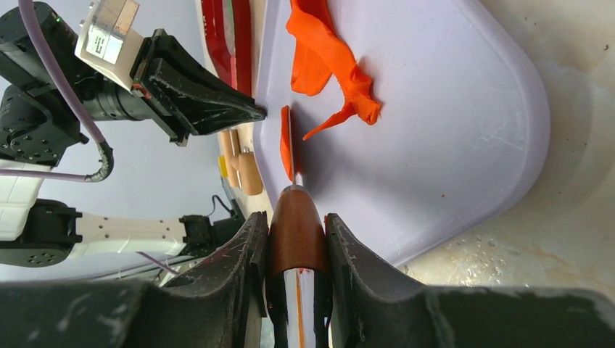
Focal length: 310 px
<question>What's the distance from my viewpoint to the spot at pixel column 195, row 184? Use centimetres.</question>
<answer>98.1</answer>
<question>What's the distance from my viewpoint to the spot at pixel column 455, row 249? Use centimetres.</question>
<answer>13.7</answer>
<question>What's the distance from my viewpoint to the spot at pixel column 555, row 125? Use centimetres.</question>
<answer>9.0</answer>
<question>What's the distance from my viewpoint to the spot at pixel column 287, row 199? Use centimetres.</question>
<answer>14.7</answer>
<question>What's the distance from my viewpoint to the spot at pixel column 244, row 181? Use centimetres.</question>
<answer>44.5</answer>
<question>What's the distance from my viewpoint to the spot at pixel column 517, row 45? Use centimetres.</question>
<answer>9.5</answer>
